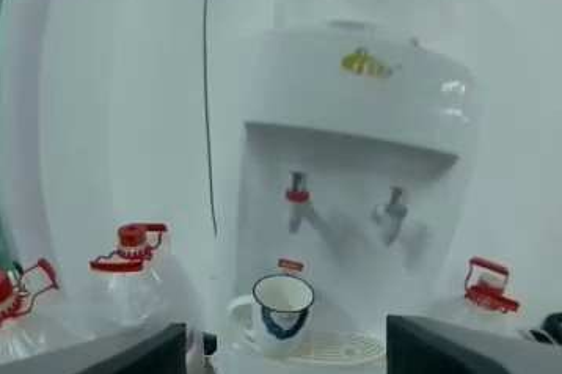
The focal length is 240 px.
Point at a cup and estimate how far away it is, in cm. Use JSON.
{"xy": [280, 304], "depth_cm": 29.5}
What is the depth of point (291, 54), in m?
0.212
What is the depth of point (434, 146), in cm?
22.6
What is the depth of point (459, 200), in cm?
25.1
